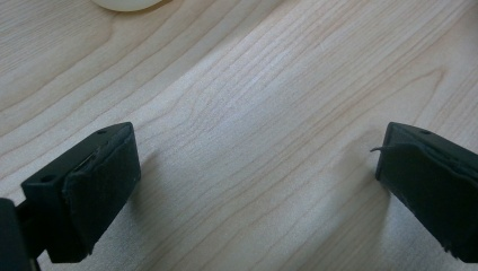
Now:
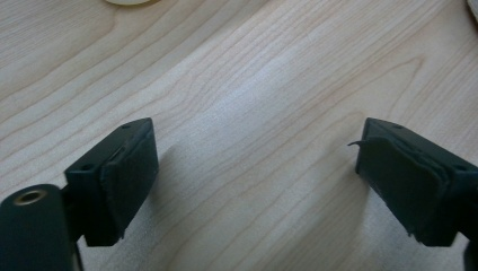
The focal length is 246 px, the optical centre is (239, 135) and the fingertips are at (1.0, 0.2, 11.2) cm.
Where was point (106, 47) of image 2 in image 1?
[103, 59]
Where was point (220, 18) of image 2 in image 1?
[226, 26]
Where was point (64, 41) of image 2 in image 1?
[59, 51]
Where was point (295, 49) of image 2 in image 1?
[307, 60]
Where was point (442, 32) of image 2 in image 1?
[464, 41]
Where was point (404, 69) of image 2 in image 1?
[424, 82]
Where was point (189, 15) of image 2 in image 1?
[193, 22]
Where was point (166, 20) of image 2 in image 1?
[167, 28]
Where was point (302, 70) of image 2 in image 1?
[315, 84]
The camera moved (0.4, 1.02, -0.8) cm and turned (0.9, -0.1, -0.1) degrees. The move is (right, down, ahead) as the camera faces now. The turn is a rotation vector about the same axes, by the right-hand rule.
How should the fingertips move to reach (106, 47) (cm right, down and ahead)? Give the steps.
In image 1: (103, 59)
Lens distortion: small
With the camera's turn undone = (103, 59) rotated by (-0.9, 0.1, 0.1) degrees = (104, 63)
Disparity in y = 63 - 47 = 16 px
Pixels from centre = 63 - 135 = -72 px
Depth = (focal length · move down - pixels from centre · move ahead) / disparity = (246 · 1.02 - (-72) · (-0.8)) / 16 = (250.92 - 57.6) / 16 = 193.32 / 16 = 12.1 cm
Right of the camera = (x - centre x) · depth / focal length = (106 - 239) · 12.1 / 246 = -6.5 cm
Down from the camera = (y - centre y) · depth / focal length = (47 - 135) · 12.1 / 246 = -4.3 cm
From the fingertips = (right, down, depth) - fingertips = (-6.5, -4.3, 12.1) - (1.0, 0.2, 11.2) = (-7.5, -4.5, 0.9) cm
Is that point where the fingertips would close? no
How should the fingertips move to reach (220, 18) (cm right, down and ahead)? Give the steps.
In image 1: (226, 26)
Lens distortion: small
With the camera's turn undone = (226, 26) rotated by (-0.9, 0.1, 0.1) degrees = (227, 31)
Disparity in y = 31 - 18 = 13 px
Pixels from centre = 31 - 135 = -104 px
Depth = (focal length · move down - pixels from centre · move ahead) / disparity = (246 · 1.02 - (-104) · (-0.8)) / 13 = (250.92 - 83.2) / 13 = 167.72 / 13 = 12.9 cm
Right of the camera = (x - centre x) · depth / focal length = (220 - 239) · 12.9 / 246 = -1.0 cm
Down from the camera = (y - centre y) · depth / focal length = (18 - 135) · 12.9 / 246 = -6.1 cm
From the fingertips = (right, down, depth) - fingertips = (-1.0, -6.1, 12.9) - (1.0, 0.2, 11.2) = (-2.0, -6.3, 1.7) cm
Is that point where the fingertips would close? no
